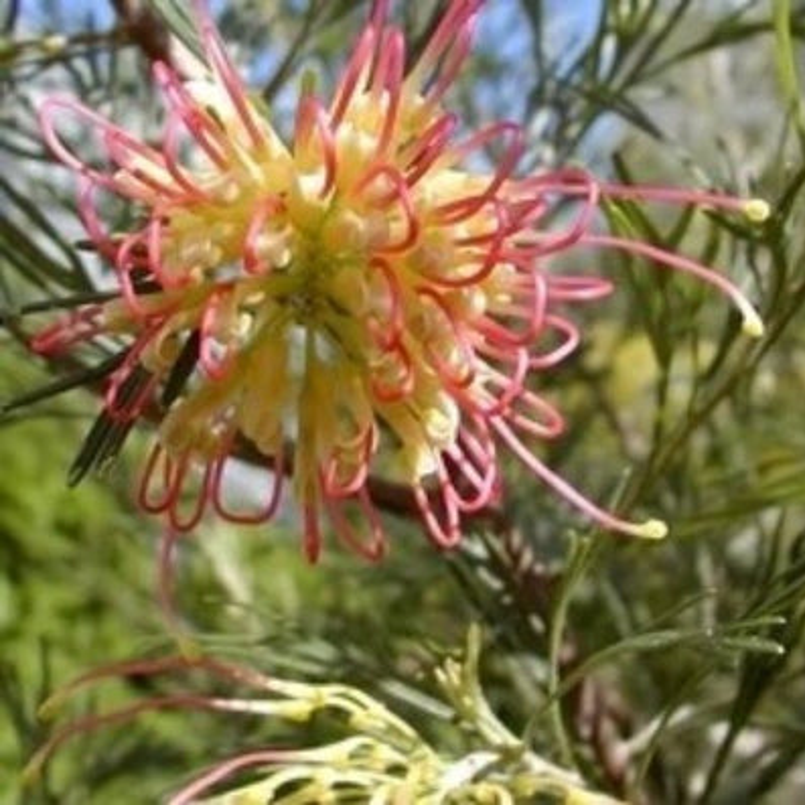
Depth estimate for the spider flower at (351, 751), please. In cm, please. 38.1cm
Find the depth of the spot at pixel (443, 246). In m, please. 0.362m
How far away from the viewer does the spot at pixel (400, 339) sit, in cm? 36.2cm
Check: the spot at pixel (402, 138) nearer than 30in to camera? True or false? true
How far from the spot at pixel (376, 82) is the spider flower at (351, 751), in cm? 7.4cm
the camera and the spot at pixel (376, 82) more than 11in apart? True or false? true
